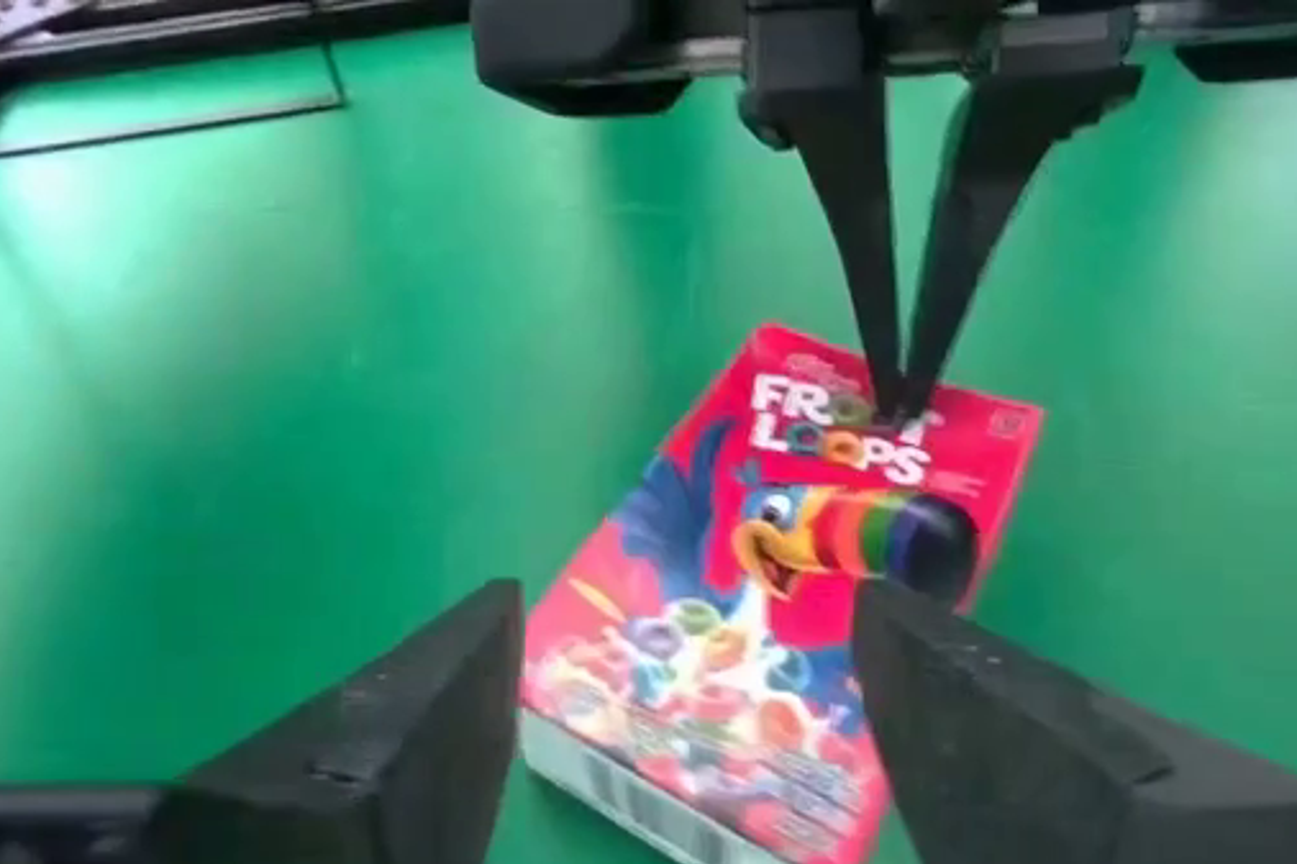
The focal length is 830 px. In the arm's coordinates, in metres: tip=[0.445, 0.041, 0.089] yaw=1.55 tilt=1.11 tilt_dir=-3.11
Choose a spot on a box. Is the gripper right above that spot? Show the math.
Box: at (695, 726)
Spot straight below the gripper: (701, 753)
Offset right in the image ~ -0.001 m
Offset up in the image ~ 0.004 m
Image right, in the arm's axes = (cos(yaw), sin(yaw)) = (cos(1.55), sin(1.55)) = (0.021, 1.000)
Image up, in the arm's axes = (-sin(yaw), cos(yaw)) = (-1.000, 0.021)
Move = offset right * image right + offset up * image up = -0.001 * (0.021, 1.000) + 0.004 * (-1.000, 0.021) = (-0.004, -0.001) m
Goal = tip + move = (0.445, 0.041) + (-0.004, -0.001) = (0.441, 0.040) m
Length of the move = sqrt((-0.004)**2 + (-0.001)**2) = 0.004 m
Lined up (within 0.02 m)? 0.004 < 0.02, so yes
